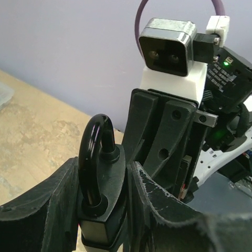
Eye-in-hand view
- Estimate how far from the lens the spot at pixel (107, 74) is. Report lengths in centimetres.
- 71.0 centimetres from the camera.
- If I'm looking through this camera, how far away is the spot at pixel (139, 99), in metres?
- Roughly 0.202 metres.
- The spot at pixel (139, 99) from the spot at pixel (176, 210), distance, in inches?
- Straight line: 5.6 inches.
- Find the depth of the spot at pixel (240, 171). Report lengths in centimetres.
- About 88.4 centimetres from the camera.
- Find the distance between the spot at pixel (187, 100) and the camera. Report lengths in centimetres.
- 19.4 centimetres from the camera.
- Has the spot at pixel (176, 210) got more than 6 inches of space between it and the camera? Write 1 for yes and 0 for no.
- 0
